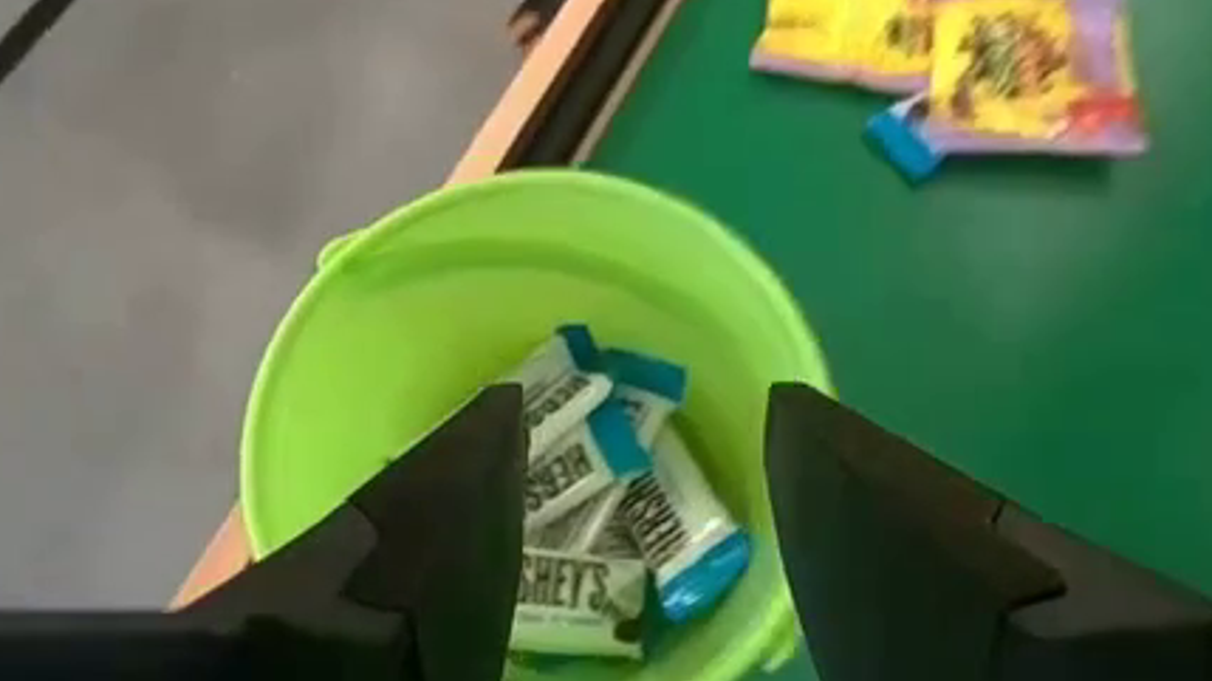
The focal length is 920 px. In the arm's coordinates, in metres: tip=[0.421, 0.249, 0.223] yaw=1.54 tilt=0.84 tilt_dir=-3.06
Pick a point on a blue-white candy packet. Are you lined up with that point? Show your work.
Blue-white candy packet: at (690, 535)
Going straight down, the gripper lands at: (691, 617)
Offset right in the picture ≈ 0.001 m
Offset up in the picture ≈ 0.023 m
Picture right, in the arm's axes = (cos(yaw), sin(yaw)) = (cos(1.54), sin(1.54)) = (0.031, 1.000)
Picture up, in the arm's axes = (-sin(yaw), cos(yaw)) = (-1.000, 0.031)
Move = offset right × picture right + offset up × picture up = 0.001 × (0.031, 1.000) + 0.023 × (-1.000, 0.031) = (-0.023, 0.002) m
Goal = tip + move = (0.421, 0.249) + (-0.023, 0.002) = (0.398, 0.251) m
Distance to move = √((-0.023)² + 0.002²) = 0.023 m
Lined up (within 0.02 m)? 0.023 ≥ 0.02, so no
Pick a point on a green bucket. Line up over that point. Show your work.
Green bucket: at (532, 250)
Going straight down, the gripper lands at: (691, 617)
Offset right in the picture ≈ -0.040 m
Offset up in the picture ≈ 0.103 m
Picture right, in the arm's axes = (cos(yaw), sin(yaw)) = (cos(1.54), sin(1.54)) = (0.031, 1.000)
Picture up, in the arm's axes = (-sin(yaw), cos(yaw)) = (-1.000, 0.031)
Move = offset right × picture right + offset up × picture up = -0.040 × (0.031, 1.000) + 0.103 × (-1.000, 0.031) = (-0.104, -0.037) m
Goal = tip + move = (0.421, 0.249) + (-0.104, -0.037) = (0.317, 0.212) m
Distance to move = √((-0.104)² + (-0.037)²) = 0.110 m
Lined up to begin with (within 0.02 m)? 0.110 ≥ 0.02, so no
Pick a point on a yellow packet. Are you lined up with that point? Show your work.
Yellow packet: at (846, 32)
Going straight down, the gripper lands at: (691, 617)
Offset right in the picture ≈ 0.082 m
Offset up in the picture ≈ 0.244 m
Picture right, in the arm's axes = (cos(yaw), sin(yaw)) = (cos(1.54), sin(1.54)) = (0.031, 1.000)
Picture up, in the arm's axes = (-sin(yaw), cos(yaw)) = (-1.000, 0.031)
Move = offset right × picture right + offset up × picture up = 0.082 × (0.031, 1.000) + 0.244 × (-1.000, 0.031) = (-0.241, 0.090) m
Goal = tip + move = (0.421, 0.249) + (-0.241, 0.090) = (0.180, 0.339) m
Distance to move = √((-0.241)² + 0.090²) = 0.257 m
Lined up (within 0.02 m)? 0.257 ≥ 0.02, so no
